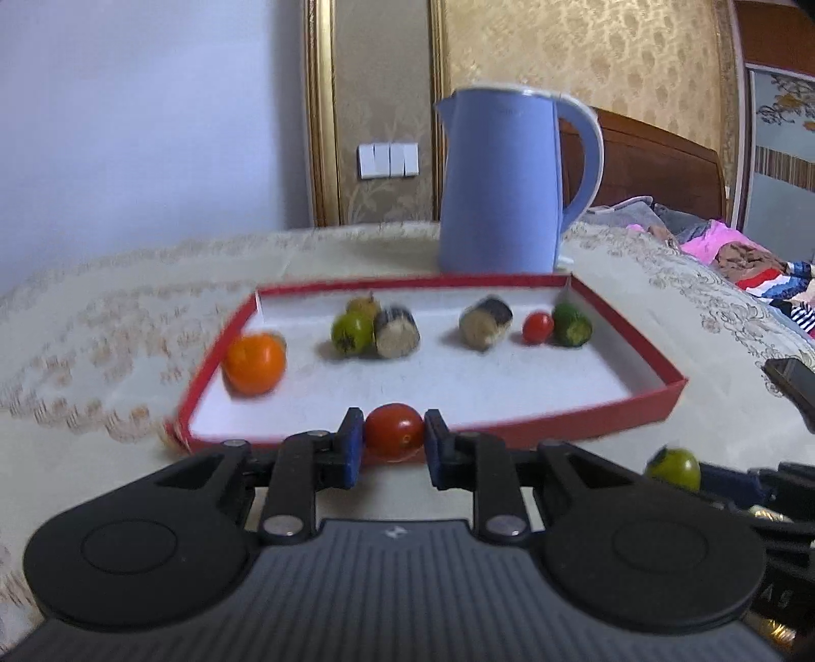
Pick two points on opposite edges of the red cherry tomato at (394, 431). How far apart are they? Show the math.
Real span ~ 2.3 cm
Endpoints: (394, 403), (394, 463)
Span in pixels = 463 - 403 = 60 px
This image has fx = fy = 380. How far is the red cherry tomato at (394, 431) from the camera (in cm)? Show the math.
Distance from the camera = focal length * real span / span in pixels = 380 * 2.3 / 60 = 14.6 cm
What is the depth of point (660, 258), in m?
0.520
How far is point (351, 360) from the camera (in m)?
0.292
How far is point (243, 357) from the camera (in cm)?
24.1
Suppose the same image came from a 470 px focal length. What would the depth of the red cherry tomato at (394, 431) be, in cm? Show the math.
Distance from the camera = focal length * real span / span in pixels = 470 * 2.3 / 60 = 18.0 cm
